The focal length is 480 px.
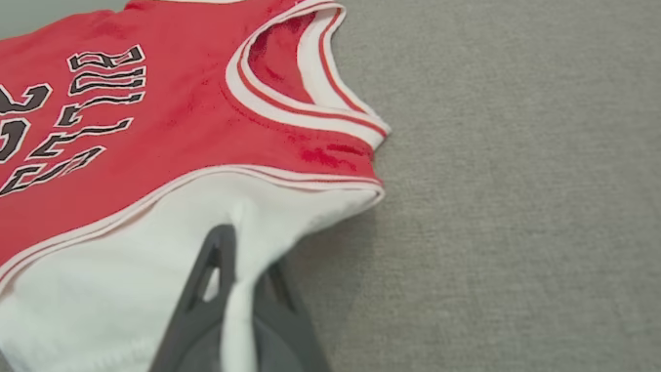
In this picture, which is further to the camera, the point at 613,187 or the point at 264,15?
the point at 264,15

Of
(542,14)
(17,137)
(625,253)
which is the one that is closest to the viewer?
(625,253)

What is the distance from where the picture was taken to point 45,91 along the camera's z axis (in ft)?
1.046

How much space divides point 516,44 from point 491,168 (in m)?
0.104

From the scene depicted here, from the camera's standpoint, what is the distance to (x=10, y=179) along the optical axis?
255 millimetres

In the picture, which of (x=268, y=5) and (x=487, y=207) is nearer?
(x=487, y=207)

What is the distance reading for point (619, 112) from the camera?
25.5cm

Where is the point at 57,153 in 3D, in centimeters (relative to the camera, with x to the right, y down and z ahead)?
(-16.3, -2.0, 26.4)

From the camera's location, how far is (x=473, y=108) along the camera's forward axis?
0.863 ft

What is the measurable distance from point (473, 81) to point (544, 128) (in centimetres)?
4.8

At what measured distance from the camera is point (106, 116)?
0.284 meters

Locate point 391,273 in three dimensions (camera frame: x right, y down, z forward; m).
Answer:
(0.024, 0.036, 0.202)

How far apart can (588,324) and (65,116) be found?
0.987ft

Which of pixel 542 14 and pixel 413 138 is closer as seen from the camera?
pixel 413 138

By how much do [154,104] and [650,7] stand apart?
0.305 m

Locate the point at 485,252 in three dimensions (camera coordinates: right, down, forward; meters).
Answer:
(0.062, 0.027, 0.206)

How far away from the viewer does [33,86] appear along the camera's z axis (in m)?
0.327

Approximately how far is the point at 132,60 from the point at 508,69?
245 millimetres

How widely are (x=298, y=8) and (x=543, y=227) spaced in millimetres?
218

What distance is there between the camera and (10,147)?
10.89 inches

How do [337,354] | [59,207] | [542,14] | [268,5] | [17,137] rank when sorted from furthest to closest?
[268,5]
[542,14]
[17,137]
[59,207]
[337,354]

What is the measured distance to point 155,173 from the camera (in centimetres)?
23.6

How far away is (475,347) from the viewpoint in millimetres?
182
